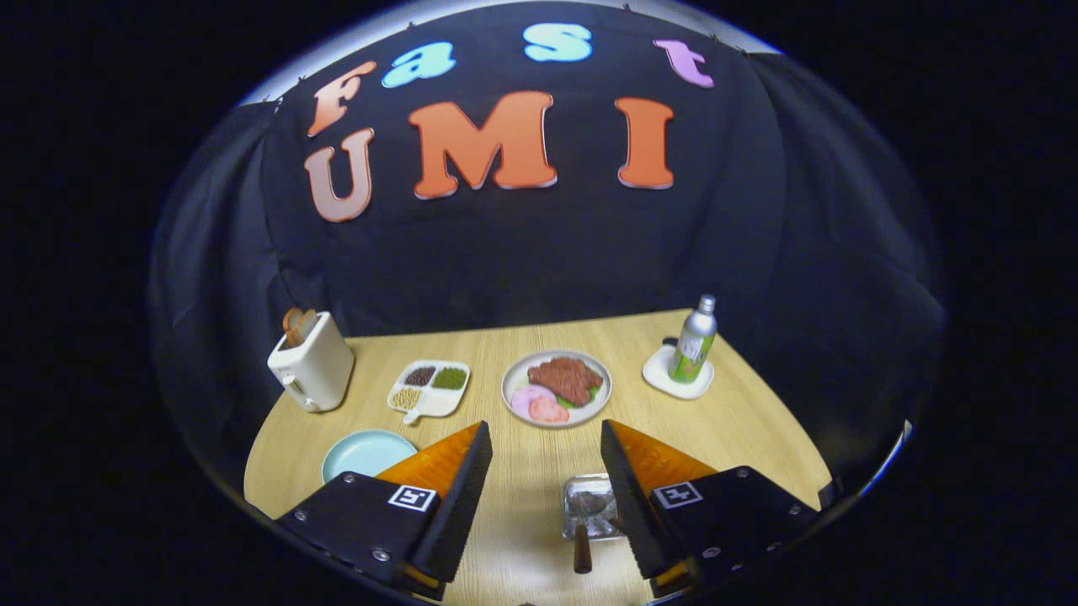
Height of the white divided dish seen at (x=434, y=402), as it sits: 2cm
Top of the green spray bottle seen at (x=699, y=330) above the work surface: 19cm
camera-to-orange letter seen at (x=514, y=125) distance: 50cm
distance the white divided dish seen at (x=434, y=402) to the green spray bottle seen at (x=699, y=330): 52cm
